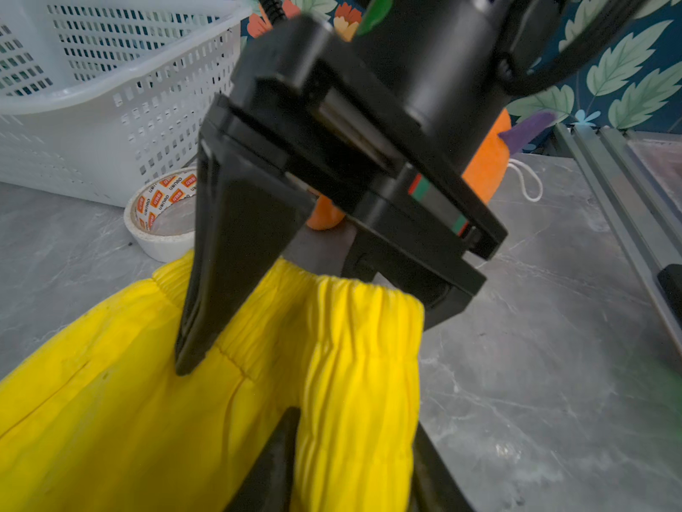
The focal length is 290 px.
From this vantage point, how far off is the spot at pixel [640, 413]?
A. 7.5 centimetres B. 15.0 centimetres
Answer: B.
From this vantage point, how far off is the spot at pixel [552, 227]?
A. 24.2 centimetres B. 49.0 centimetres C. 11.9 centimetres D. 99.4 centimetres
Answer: A.
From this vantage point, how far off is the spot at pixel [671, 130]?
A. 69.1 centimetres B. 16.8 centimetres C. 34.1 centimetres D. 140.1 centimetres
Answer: C.
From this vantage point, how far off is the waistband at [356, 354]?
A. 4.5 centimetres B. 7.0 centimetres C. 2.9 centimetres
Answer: B.
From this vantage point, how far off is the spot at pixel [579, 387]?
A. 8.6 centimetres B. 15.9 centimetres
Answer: B.
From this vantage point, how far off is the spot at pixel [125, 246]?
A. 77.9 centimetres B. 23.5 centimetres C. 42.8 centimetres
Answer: B.
